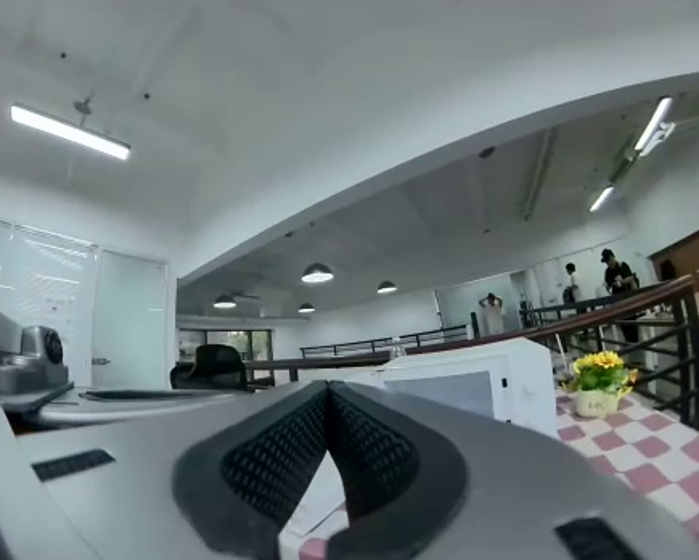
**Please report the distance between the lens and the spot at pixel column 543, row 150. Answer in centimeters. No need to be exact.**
289 centimeters

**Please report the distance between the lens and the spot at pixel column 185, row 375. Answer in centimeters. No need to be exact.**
106 centimeters

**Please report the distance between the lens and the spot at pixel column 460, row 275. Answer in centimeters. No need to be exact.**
572 centimeters

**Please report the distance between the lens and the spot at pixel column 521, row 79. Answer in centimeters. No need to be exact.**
112 centimeters

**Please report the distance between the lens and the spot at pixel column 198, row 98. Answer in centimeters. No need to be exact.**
199 centimeters

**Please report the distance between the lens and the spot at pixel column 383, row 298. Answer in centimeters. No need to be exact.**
665 centimeters

